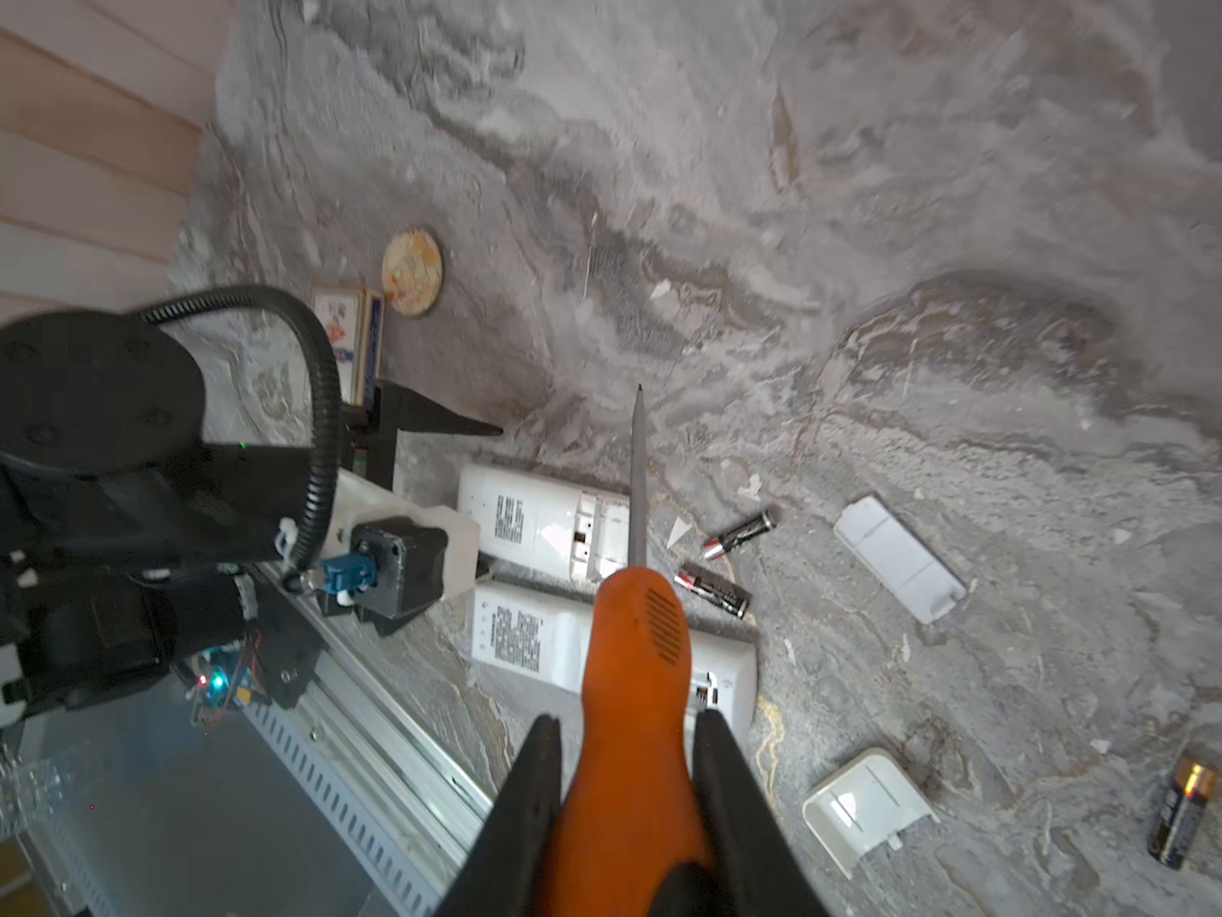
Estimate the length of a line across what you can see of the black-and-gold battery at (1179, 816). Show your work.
True size ≈ 4.2 cm
Opposite edges: (1160, 861), (1202, 763)
Size in pixels = √((1202 - 1160)² + (861 - 763)²) = 107 px
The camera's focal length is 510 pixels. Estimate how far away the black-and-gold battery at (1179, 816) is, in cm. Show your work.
Distance = focal length × true size / size in pixels = 510 × 4.2 / 107 = 20.0 cm
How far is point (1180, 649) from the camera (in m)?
0.212
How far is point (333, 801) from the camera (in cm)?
41.5
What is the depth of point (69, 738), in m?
0.595
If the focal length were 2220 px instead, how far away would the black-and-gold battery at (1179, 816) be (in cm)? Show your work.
Distance = focal length × true size / size in pixels = 2220 × 4.2 / 107 = 87.1 cm
